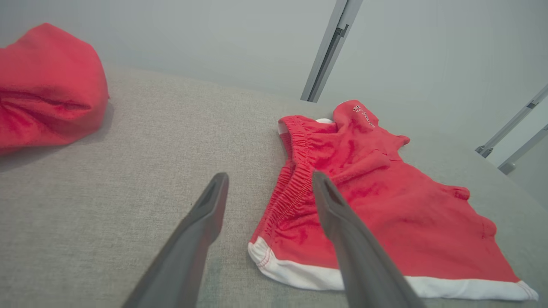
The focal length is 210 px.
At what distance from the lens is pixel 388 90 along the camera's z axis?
765mm

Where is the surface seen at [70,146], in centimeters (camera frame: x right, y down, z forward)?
(-18.8, -1.5, 18.6)

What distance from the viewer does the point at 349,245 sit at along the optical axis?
0.068 m

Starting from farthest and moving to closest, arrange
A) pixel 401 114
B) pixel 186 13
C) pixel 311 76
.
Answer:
pixel 401 114 → pixel 311 76 → pixel 186 13

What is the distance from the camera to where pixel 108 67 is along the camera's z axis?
331 mm

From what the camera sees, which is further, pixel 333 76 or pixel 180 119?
pixel 333 76

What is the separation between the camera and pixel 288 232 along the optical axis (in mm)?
169

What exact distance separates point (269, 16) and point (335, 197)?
0.637 metres

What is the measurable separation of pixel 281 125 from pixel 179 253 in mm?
228

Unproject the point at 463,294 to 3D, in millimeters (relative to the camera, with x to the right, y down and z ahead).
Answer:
(177, 123, 187)

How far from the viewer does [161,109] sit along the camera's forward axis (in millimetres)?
266

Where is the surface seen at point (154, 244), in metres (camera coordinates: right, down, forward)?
(-0.086, 0.058, 0.148)

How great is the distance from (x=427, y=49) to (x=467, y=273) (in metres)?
0.758

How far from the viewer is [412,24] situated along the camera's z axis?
62.2 centimetres

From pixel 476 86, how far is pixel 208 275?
112.4 centimetres

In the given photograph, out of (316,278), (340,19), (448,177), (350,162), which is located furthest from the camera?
(340,19)

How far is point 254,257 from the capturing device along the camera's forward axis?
0.503ft

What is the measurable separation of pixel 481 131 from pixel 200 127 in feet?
4.181

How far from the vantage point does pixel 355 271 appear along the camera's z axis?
0.062 meters

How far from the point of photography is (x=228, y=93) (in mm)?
369

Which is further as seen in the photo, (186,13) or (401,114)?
(401,114)

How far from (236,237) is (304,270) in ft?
0.188

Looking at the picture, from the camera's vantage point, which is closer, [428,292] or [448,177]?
[428,292]
